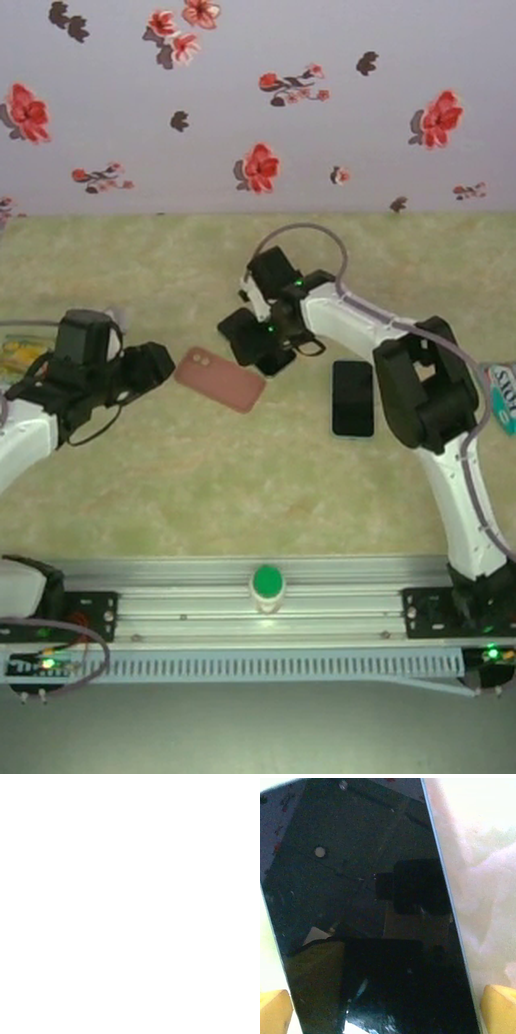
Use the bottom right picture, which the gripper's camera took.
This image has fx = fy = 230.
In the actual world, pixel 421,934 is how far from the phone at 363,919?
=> 2.3 centimetres
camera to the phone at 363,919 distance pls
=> 8.9 centimetres
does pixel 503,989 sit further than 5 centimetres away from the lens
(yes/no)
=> Yes
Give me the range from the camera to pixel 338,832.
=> 8.7 centimetres
